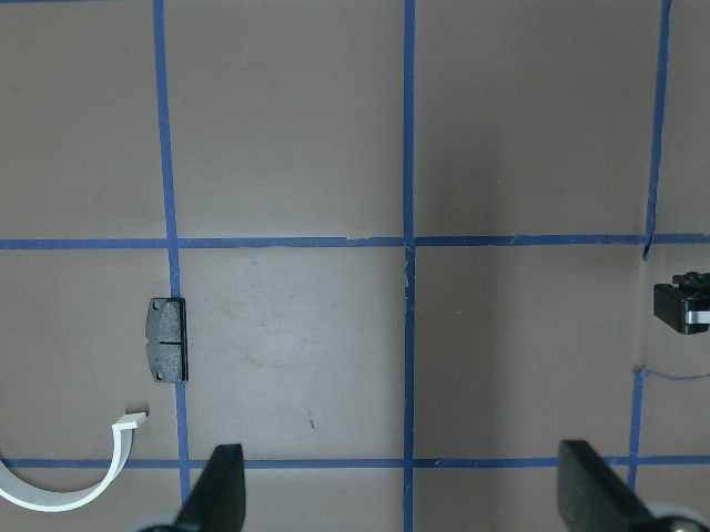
what depth is pixel 59,327 at
In metres, please. Return JSON. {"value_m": 0.535}
Tell me how far into the scene pixel 19,511 sits, measured from the camera. In metres, please. Return JSON. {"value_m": 0.562}
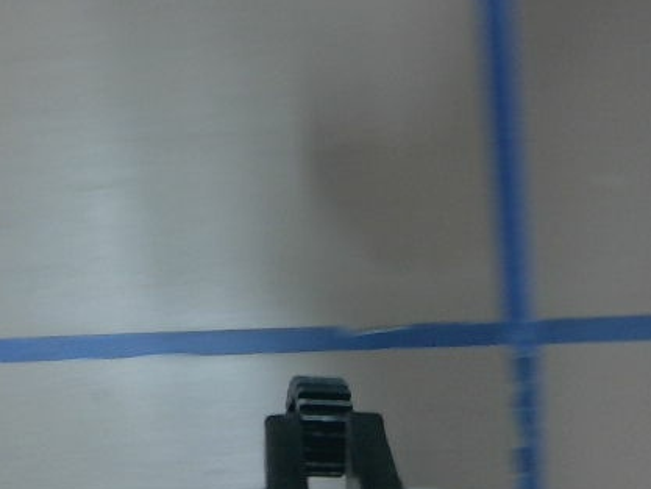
what depth is pixel 234,188 at
In metres, please. Return JSON. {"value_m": 0.260}
Tell me how far into the scene pixel 164,435 sits, measured from the camera. In metres, please. Return JSON. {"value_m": 0.288}
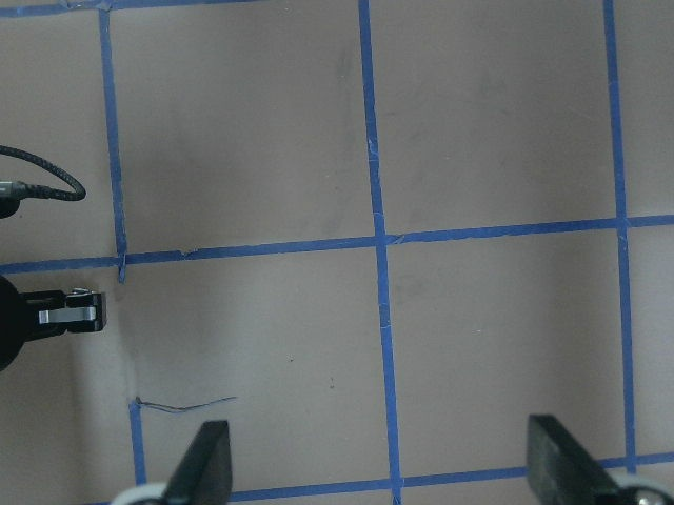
what depth is pixel 643,124 at
In metres, please. Return JSON. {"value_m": 0.478}
Tell me how far into the scene pixel 196,425 sits, measured from the camera. In metres, please. Return JSON. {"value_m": 0.474}
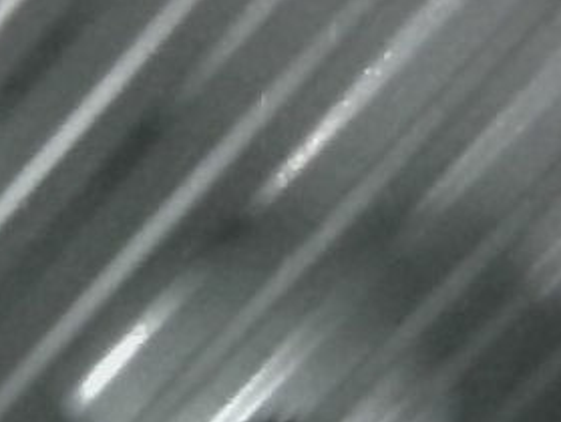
what depth is pixel 190,161 at
In metres, please. Return JSON. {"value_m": 0.145}
Tell me how far into the scene pixel 296,91 sits, measured from the camera. In metres, please. Return JSON. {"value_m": 0.144}
